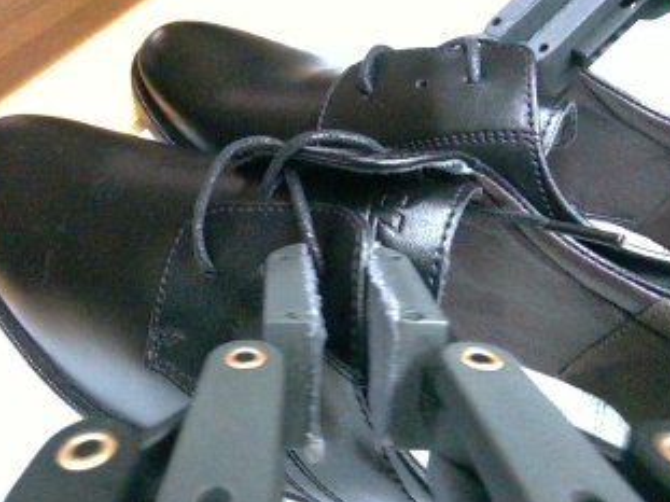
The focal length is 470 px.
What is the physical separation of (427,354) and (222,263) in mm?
64

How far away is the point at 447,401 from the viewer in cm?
6.9

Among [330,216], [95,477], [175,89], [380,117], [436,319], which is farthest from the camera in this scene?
[175,89]

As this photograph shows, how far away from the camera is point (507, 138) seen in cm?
13.5

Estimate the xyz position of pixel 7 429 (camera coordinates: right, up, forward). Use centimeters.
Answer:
(-12.5, -6.9, 16.7)

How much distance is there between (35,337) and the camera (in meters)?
0.155

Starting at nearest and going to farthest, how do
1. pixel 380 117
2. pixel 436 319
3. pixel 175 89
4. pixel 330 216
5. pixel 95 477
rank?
pixel 95 477
pixel 436 319
pixel 330 216
pixel 380 117
pixel 175 89

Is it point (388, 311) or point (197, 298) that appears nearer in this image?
point (388, 311)

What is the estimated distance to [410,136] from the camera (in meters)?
0.148

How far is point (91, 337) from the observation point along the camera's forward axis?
14.5 cm

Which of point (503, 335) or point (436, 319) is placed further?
point (503, 335)

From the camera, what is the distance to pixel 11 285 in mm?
158

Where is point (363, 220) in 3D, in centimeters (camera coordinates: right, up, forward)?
(0.6, 0.7, 10.6)

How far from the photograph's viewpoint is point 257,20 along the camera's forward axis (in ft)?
1.055

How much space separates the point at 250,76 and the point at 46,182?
0.094 meters

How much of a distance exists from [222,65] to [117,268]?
113 millimetres

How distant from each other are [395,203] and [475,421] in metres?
0.060

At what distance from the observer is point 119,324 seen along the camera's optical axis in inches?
5.58

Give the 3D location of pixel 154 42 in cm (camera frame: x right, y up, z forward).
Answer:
(-9.1, 10.5, 22.8)

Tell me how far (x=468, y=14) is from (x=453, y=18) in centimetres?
1.5

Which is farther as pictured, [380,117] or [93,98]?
[93,98]

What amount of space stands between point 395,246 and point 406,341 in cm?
3.1

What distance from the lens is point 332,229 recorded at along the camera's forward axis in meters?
0.107
